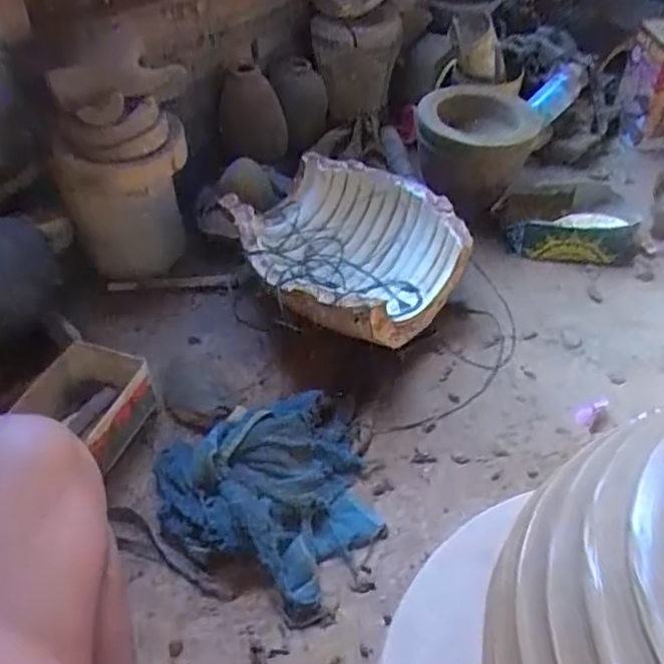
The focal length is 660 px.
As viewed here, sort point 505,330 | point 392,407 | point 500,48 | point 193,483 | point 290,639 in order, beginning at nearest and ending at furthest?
point 290,639 → point 193,483 → point 392,407 → point 505,330 → point 500,48

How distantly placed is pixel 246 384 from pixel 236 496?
0.247 meters

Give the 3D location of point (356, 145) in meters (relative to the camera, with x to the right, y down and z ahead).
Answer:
(0.051, -0.382, 1.355)

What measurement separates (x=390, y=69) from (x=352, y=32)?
0.626ft

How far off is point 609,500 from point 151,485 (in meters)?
0.669

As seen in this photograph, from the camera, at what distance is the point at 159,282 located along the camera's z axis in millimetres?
1129

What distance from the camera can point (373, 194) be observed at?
3.616 feet

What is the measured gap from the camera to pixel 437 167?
139.2cm

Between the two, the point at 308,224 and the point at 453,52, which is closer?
the point at 308,224

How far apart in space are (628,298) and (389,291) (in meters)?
0.407

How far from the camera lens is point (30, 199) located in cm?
106.8

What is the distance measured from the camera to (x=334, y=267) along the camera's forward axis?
1.122m

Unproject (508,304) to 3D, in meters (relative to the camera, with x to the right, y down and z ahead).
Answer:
(0.293, -0.046, 1.097)

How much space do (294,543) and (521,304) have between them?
56.3 centimetres

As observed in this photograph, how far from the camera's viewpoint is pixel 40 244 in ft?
3.116

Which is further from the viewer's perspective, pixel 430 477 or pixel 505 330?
pixel 505 330

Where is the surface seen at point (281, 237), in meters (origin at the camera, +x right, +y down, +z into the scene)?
(-0.087, -0.164, 1.138)

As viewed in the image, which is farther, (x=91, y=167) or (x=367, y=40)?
(x=367, y=40)

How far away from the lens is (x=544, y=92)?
52.23 inches

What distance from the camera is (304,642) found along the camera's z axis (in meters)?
0.741

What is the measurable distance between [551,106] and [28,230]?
1.010 meters

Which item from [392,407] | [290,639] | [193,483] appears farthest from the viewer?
[392,407]

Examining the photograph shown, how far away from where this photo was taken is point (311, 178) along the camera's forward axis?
1.127m
